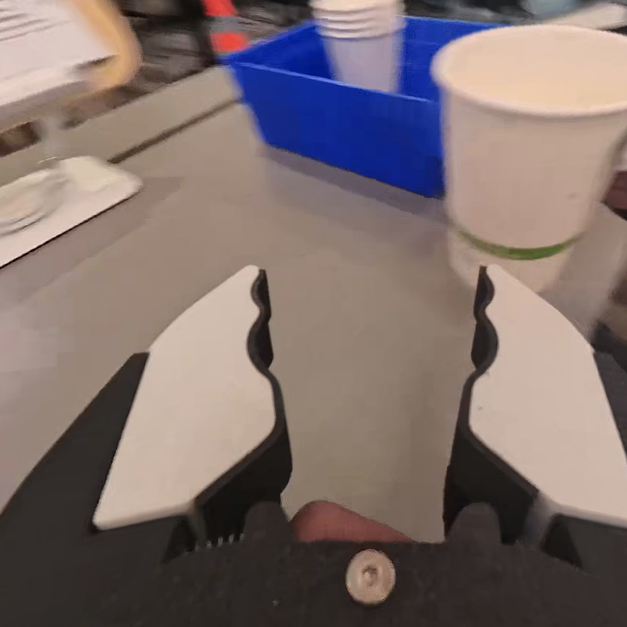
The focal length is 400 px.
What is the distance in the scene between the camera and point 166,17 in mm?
4410

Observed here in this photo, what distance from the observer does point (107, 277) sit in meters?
0.404

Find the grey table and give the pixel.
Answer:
[208,284]

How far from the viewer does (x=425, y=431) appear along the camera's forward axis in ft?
0.786

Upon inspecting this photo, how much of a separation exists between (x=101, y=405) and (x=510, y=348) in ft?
0.274

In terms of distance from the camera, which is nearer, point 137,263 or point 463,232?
point 463,232

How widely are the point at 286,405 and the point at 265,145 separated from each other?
1.255ft

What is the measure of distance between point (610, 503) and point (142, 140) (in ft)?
2.191

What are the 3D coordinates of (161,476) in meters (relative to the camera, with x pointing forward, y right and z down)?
(0.070, -0.023, 0.026)

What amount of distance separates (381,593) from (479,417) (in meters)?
0.033

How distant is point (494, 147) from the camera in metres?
0.142

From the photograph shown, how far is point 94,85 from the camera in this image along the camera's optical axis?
0.417m

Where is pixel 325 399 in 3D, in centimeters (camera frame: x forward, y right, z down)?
(26.9, 1.1, 5.6)

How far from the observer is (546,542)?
0.195 feet

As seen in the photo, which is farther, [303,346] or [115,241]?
[115,241]

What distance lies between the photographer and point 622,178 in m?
0.195

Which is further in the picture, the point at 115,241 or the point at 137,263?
the point at 115,241

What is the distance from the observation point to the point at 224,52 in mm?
1750

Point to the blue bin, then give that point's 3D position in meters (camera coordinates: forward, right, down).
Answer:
[338, 122], at (0.404, 0.030, -0.195)
